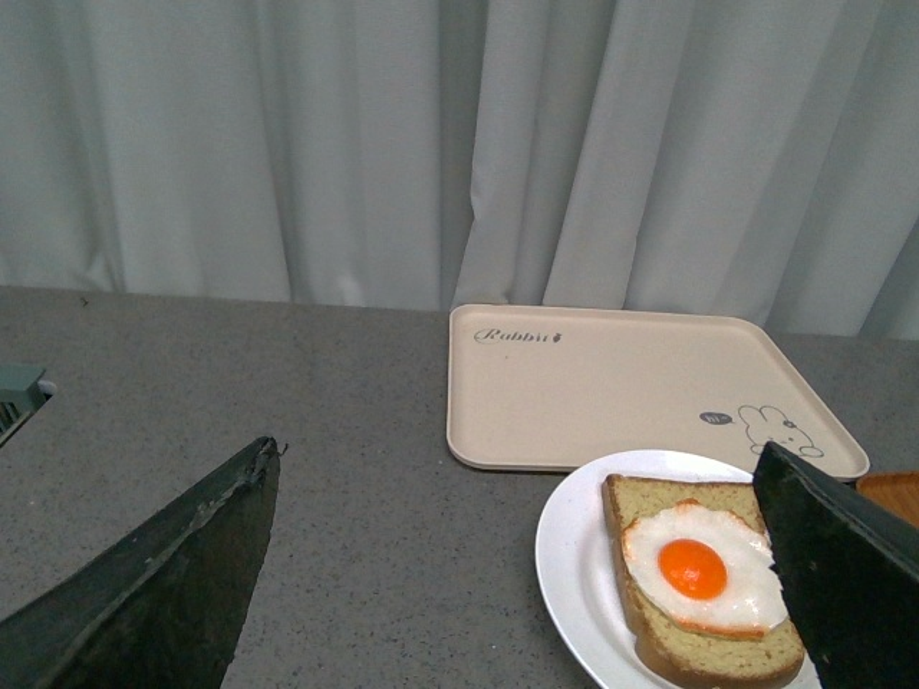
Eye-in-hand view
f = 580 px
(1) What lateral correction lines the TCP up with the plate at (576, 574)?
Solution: 6.9 cm to the right.
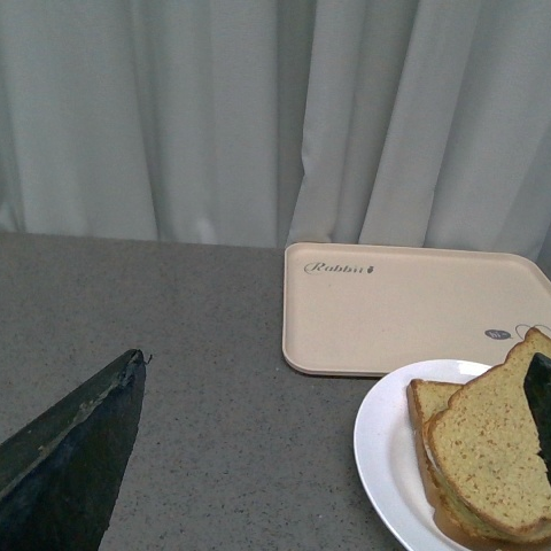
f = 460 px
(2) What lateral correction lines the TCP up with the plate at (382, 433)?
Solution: 7.3 cm to the right.
